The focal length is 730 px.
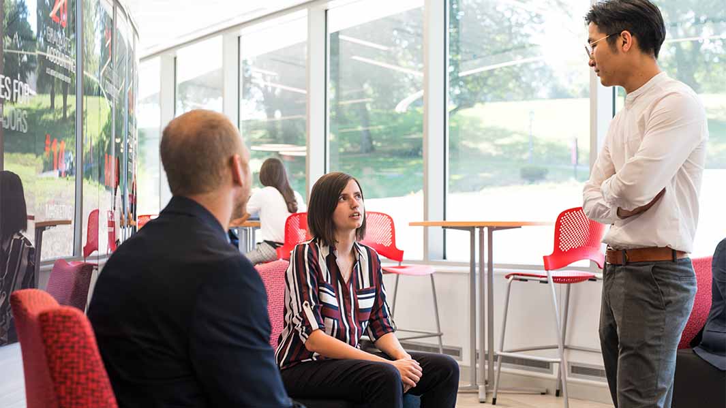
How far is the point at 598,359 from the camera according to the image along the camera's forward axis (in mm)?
4633

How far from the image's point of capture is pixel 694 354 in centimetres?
316

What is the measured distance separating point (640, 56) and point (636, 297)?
72cm

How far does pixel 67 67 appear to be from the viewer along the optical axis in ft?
7.70

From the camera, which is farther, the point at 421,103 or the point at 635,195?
the point at 421,103

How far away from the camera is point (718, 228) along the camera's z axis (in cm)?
466

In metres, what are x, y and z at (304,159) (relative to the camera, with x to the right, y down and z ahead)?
(-0.61, -0.47, 7.58)

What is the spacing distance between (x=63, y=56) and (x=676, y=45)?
400 cm

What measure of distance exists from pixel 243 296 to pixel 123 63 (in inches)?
92.8

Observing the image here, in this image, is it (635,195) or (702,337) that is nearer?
(635,195)

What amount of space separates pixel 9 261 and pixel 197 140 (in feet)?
3.17

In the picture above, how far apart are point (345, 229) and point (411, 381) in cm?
62

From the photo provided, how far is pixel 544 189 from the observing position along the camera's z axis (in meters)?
5.61

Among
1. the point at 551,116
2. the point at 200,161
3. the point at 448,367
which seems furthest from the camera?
the point at 551,116

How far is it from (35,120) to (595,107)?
3.86m

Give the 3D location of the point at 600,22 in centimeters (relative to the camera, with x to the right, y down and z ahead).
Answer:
(72, -55, 223)

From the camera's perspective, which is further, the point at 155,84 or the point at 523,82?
the point at 155,84

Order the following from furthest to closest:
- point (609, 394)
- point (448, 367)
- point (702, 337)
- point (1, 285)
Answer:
1. point (609, 394)
2. point (702, 337)
3. point (448, 367)
4. point (1, 285)

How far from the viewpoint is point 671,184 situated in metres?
2.08

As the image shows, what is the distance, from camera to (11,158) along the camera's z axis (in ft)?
6.55

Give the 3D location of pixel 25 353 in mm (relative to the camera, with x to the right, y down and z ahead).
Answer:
(-573, 255, 1243)

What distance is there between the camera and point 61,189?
90.8 inches

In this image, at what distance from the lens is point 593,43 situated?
2262mm
